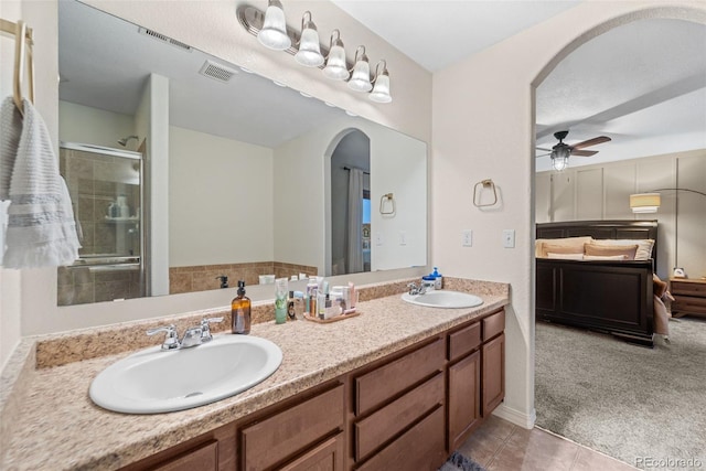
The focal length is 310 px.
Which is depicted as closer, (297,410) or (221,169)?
(297,410)

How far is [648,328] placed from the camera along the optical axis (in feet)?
10.7

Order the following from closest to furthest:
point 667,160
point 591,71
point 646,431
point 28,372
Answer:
point 28,372 → point 646,431 → point 591,71 → point 667,160

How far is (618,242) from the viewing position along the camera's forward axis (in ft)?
15.3

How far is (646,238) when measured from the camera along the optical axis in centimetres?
489

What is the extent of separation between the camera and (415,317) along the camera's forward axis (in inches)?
59.2

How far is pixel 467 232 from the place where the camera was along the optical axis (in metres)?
2.18

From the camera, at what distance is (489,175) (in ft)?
6.79

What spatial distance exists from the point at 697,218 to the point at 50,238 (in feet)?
23.1

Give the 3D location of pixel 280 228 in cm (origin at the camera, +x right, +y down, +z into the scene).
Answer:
(-36, -3, 155)

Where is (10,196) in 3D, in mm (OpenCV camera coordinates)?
(-576, -65, 517)

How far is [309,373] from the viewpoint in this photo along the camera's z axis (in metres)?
0.88

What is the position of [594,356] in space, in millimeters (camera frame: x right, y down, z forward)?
(2357, 1187, 3008)

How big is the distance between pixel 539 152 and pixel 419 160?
3605mm

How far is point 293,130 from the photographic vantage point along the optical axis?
1619 mm

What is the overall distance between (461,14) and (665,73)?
1988 millimetres

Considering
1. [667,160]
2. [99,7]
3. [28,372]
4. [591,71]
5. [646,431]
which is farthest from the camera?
[667,160]

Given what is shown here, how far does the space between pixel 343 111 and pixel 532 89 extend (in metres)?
1.18

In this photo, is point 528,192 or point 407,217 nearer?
point 528,192

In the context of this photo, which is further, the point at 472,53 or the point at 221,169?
the point at 472,53

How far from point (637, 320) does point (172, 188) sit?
449cm

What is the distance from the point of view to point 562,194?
5996 millimetres

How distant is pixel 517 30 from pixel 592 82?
4.21 feet
